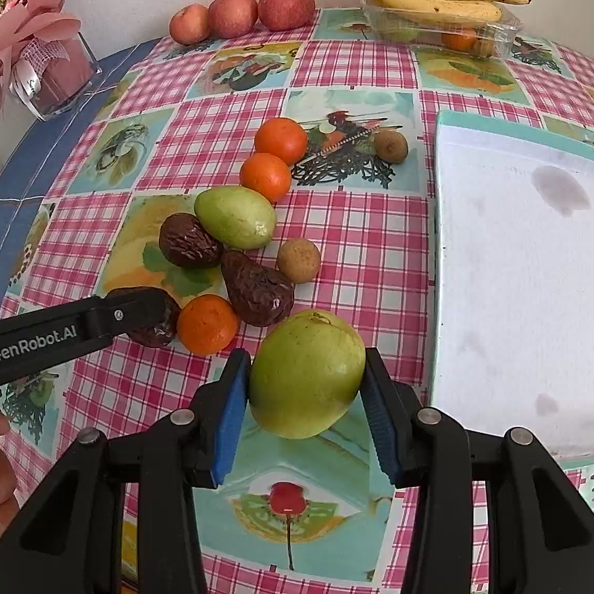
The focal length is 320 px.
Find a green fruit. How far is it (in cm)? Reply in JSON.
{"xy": [307, 371], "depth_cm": 9.6}
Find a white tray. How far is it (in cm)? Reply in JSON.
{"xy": [567, 286], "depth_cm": 15.9}
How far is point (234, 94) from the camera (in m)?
0.288
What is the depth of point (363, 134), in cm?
23.9
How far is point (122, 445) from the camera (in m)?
0.066
